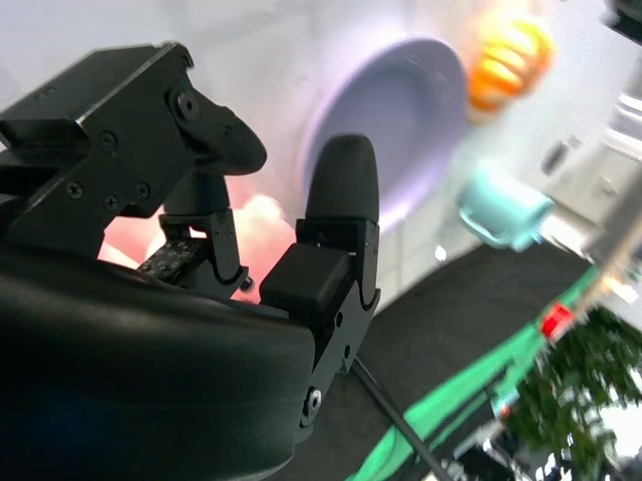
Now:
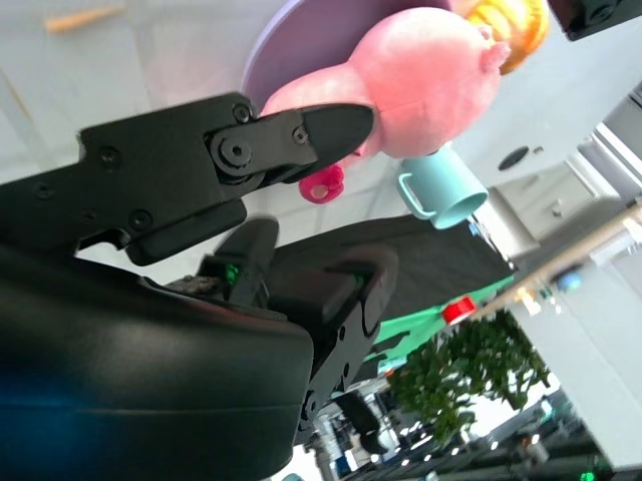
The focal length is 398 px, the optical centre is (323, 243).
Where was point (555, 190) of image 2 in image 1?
[598, 171]
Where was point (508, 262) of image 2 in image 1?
[585, 257]
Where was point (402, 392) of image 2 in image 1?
[521, 429]
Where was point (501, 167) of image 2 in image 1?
[544, 170]
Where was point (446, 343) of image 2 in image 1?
[547, 361]
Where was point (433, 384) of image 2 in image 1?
[552, 410]
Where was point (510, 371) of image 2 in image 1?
[630, 369]
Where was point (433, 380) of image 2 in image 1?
[550, 405]
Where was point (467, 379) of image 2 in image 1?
[586, 393]
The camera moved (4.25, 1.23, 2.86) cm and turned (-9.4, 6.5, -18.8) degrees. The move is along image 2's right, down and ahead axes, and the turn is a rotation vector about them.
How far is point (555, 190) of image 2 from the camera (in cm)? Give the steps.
Match in image 1: (598, 171)
Lens distortion: small
With the camera's turn undone = (598, 171) rotated by (9.4, -6.5, 18.8) degrees = (560, 193)
Shift in x = 560 - 555 = 5 px, too small to triangulate
Depth: about 187.4 cm
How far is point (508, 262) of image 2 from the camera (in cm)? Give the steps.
Match in image 1: (585, 257)
Lens distortion: small
With the camera's turn undone = (585, 257) rotated by (9.4, -6.5, 18.8) degrees = (517, 265)
Shift in x = 517 - 508 = 9 px, too small to triangulate
Depth: about 114.2 cm
